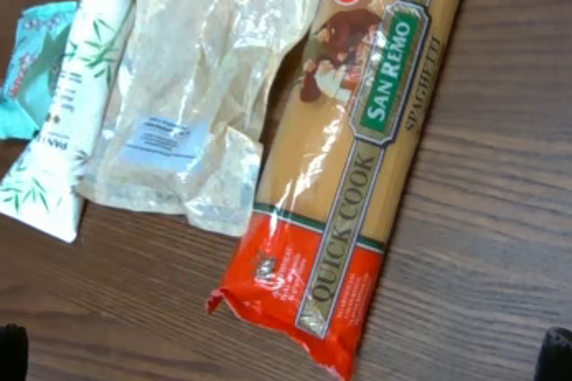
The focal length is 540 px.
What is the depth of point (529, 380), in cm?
24.7
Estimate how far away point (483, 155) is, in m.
0.284
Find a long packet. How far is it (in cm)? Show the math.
Pixel: (299, 284)
Endpoints: (293, 87), (421, 125)
Size in pixels = √((421 - 293)² + (125 - 87)²) = 134 px
Actual size ≈ 7.3 cm
Depth = focal length × actual size / size in pixels = 540 × 7.3 / 134 = 29.4 cm
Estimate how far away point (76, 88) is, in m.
0.388
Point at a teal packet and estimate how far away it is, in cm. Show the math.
Pixel: (15, 112)
Endpoints: (6, 137), (57, 3)
Size in pixels = √((57 - 6)² + (137 - 3)²) = 143 px
Actual size ≈ 12.1 cm
Depth = focal length × actual size / size in pixels = 540 × 12.1 / 143 = 45.7 cm
